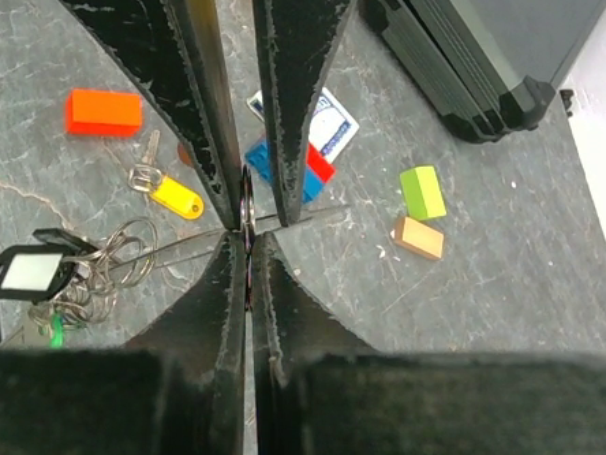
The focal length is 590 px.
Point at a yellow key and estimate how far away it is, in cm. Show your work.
Pixel: (172, 194)
Endpoints: (158, 186), (201, 212)
Apparent span = sqrt((201 - 158)^2 + (212 - 186)^2) = 50 px
Real span: about 3.9 cm
Distance from the camera = focal length * real span / apparent span = 590 * 3.9 / 50 = 46.0 cm
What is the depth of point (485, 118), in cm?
59.3
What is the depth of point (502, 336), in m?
0.594
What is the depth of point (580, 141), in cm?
76.6
